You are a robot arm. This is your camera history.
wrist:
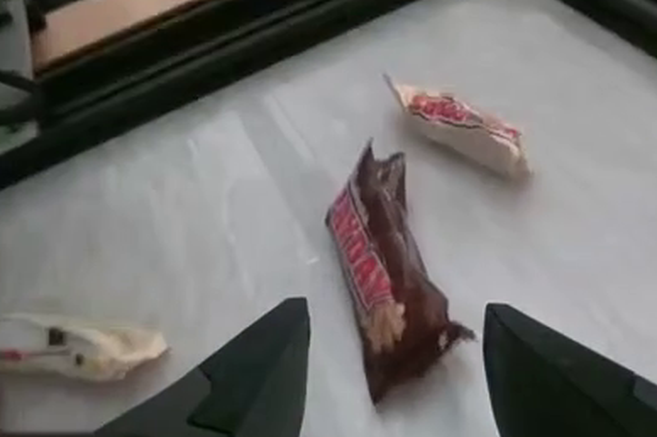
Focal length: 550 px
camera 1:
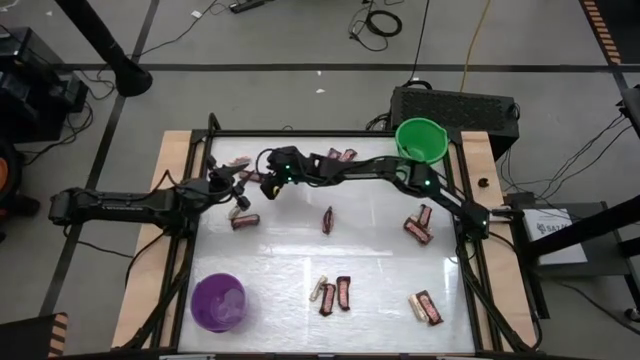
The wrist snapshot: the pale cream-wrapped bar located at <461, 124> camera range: 21.5 centimeters.
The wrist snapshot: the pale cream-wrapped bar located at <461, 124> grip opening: 1.9 centimeters.
